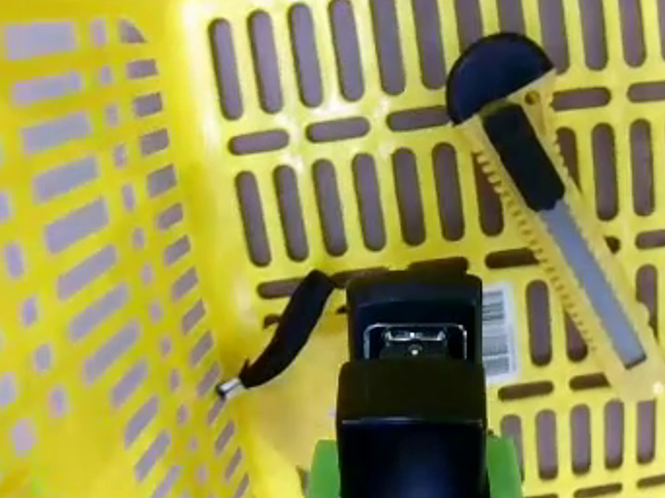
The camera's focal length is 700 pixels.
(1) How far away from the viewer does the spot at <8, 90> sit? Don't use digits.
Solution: fifteen centimetres
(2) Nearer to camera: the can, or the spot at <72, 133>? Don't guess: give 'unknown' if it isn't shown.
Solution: unknown
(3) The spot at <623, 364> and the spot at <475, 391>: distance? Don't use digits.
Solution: fifteen centimetres
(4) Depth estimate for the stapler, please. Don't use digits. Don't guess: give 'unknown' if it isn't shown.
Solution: eleven centimetres
